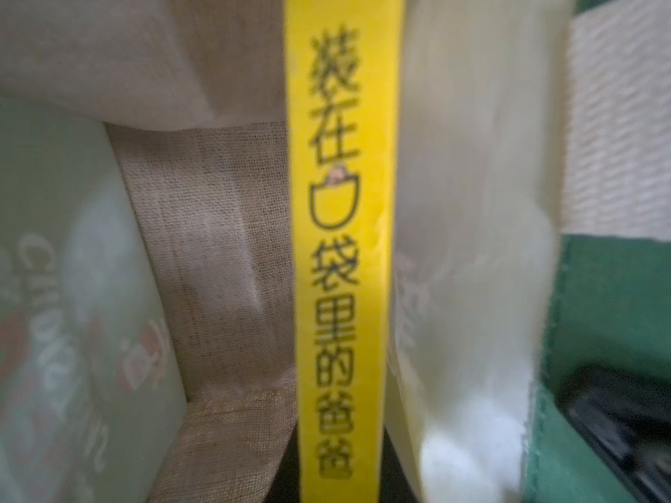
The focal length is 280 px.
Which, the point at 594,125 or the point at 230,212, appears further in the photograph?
the point at 230,212

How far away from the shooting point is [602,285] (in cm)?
6.1

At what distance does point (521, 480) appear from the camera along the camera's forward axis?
86 mm

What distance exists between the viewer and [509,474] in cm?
8.8

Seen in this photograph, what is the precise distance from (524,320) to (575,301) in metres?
0.013

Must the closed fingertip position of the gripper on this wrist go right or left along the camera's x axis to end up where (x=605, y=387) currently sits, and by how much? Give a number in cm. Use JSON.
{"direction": "right", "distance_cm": 5.8}

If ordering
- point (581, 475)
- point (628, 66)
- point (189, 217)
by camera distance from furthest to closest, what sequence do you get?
point (189, 217)
point (581, 475)
point (628, 66)

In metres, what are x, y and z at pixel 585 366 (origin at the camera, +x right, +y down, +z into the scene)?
(0.058, 0.025, 0.065)

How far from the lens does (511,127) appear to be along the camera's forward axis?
6.7cm

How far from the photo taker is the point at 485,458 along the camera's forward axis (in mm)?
94

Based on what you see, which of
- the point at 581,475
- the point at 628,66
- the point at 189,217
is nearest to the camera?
the point at 628,66

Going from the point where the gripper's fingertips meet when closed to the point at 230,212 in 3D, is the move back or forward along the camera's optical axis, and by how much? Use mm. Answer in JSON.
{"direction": "forward", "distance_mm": 121}

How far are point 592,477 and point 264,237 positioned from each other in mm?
205

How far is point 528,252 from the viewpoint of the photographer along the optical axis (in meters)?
0.072

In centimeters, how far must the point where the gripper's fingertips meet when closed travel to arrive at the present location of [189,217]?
17.7

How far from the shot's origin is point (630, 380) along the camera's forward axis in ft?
0.195

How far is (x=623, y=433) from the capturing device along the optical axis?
6.2 centimetres

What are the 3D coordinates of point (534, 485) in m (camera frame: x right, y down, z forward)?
(0.059, 0.065, 0.083)

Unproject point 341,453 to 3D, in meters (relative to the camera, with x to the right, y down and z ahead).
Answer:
(0.001, 0.035, 0.052)

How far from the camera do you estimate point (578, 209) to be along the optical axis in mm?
60

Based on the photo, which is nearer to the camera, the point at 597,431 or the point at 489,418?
the point at 597,431

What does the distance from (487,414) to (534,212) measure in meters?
0.062

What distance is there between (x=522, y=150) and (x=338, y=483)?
0.079m

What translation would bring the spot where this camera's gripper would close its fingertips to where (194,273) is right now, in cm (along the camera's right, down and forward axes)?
(-11.1, -3.4, 12.5)

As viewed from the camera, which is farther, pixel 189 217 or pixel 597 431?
pixel 189 217
